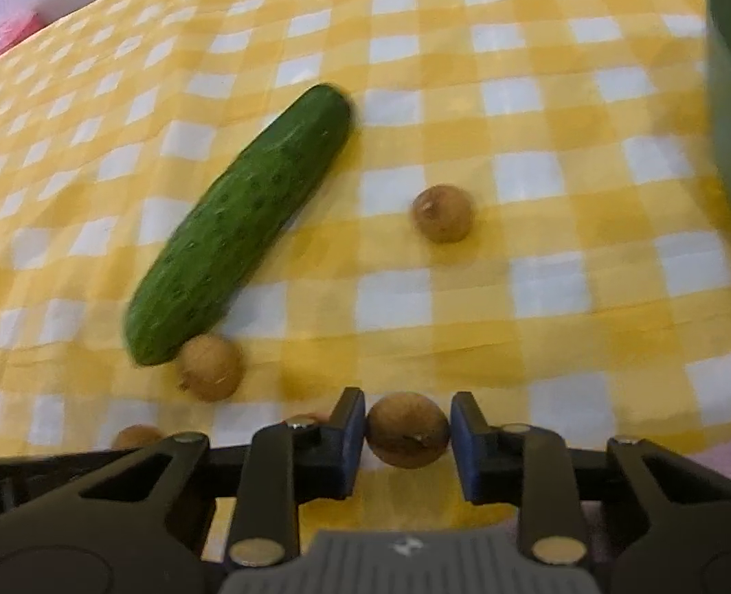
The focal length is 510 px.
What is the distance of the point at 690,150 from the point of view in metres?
0.202

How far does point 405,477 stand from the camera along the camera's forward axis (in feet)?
0.578

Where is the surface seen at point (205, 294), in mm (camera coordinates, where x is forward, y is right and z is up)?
(207, -66, 1)

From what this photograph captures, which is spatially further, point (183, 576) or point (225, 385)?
point (225, 385)

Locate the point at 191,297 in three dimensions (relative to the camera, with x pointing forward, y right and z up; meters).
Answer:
(0.204, -0.071, -0.001)

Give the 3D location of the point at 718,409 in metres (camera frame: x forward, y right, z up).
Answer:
(0.152, 0.126, -0.042)

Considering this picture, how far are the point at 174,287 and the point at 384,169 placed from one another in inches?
4.41

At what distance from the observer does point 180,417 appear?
211 mm

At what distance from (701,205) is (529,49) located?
0.137 meters

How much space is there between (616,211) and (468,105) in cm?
9.7

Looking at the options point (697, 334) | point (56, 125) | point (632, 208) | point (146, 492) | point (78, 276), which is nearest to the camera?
point (146, 492)

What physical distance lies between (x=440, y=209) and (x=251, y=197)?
0.080 meters

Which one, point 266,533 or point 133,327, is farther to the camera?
point 133,327

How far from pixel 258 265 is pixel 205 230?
34mm

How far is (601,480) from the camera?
8.6 centimetres

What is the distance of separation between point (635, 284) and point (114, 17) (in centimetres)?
55.2

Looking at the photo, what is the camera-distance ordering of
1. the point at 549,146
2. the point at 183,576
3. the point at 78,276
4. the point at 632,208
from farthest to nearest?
1. the point at 78,276
2. the point at 549,146
3. the point at 632,208
4. the point at 183,576

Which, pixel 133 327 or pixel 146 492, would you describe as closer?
pixel 146 492

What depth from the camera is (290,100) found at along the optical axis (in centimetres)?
28.8

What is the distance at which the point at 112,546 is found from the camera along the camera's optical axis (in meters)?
0.053

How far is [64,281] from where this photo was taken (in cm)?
27.0

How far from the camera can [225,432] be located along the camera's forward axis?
20.2 cm

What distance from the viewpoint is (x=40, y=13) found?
1.510 metres
